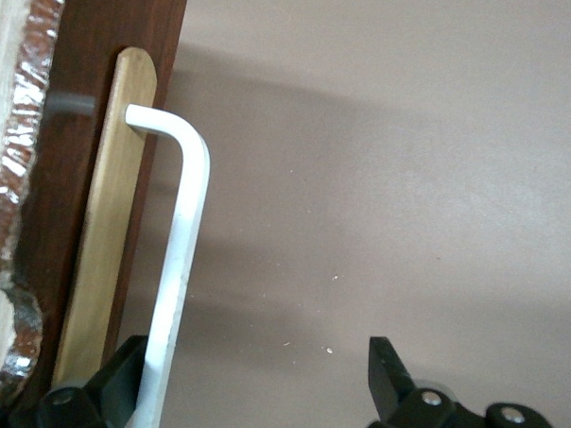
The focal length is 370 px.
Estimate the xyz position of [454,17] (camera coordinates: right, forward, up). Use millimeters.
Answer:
(126, 273, 147)

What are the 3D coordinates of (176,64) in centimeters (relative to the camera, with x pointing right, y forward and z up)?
(-8.7, 29.0, 11.8)

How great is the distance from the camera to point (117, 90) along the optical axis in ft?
0.41

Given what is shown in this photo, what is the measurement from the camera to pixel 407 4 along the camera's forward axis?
27.6cm

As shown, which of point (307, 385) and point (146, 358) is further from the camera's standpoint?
point (307, 385)

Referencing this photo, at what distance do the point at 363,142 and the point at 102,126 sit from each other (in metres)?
0.20

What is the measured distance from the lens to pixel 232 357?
0.28 metres

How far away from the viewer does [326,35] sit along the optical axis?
28.1 cm

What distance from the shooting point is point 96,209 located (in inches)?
4.94

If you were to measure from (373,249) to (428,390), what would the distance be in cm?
16.9

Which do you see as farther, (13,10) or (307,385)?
(307,385)

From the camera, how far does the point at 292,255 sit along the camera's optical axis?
0.920 ft

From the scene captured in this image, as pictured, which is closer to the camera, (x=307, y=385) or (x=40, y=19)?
(x=40, y=19)

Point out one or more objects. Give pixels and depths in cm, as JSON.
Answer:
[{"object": "handle bar", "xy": [182, 261], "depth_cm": 12.9}]

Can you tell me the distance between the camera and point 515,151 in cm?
26.8

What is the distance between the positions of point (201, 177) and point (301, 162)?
0.16 meters

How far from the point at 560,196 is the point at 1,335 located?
329mm

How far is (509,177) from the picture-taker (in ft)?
0.88
